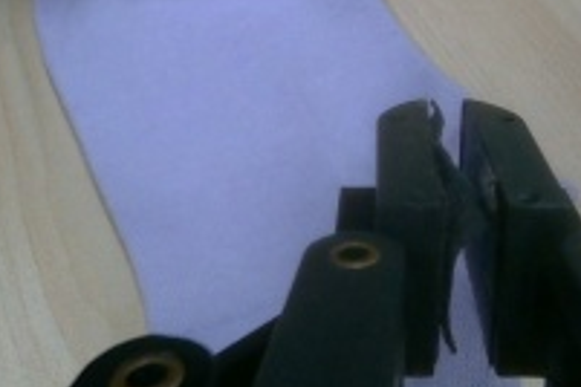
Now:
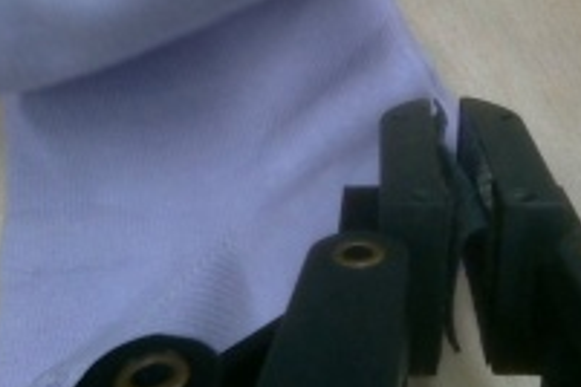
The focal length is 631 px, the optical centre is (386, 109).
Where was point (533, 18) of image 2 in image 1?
out of view
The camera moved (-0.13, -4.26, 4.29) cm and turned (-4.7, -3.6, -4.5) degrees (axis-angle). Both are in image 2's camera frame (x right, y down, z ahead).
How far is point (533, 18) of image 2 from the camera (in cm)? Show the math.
In image 1: out of view, so can't triangulate
Estimated depth ≈ 13.4 cm
